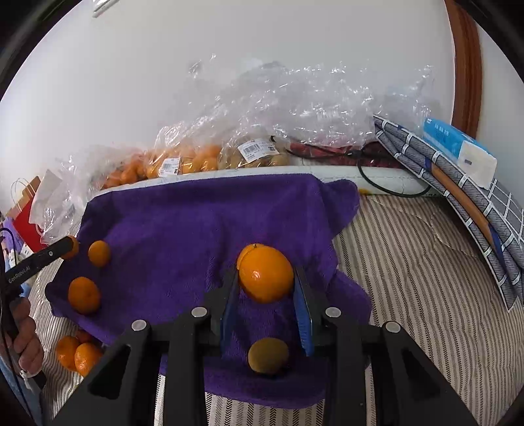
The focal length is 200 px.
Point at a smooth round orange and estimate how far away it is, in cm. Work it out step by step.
Position in the image: (264, 269)
Edges: (239, 278), (291, 267)
Size in pixels = sqrt((291 - 239)**2 + (278 - 267)**2) = 53 px
True size ~ 3.0 cm
Depth = focal length * true size / size in pixels = 200 * 3.0 / 53 = 11.3 cm
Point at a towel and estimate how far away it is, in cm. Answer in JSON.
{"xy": [173, 238], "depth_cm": 21.7}
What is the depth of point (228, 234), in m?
0.208
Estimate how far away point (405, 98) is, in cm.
25.9
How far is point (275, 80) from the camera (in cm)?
28.4
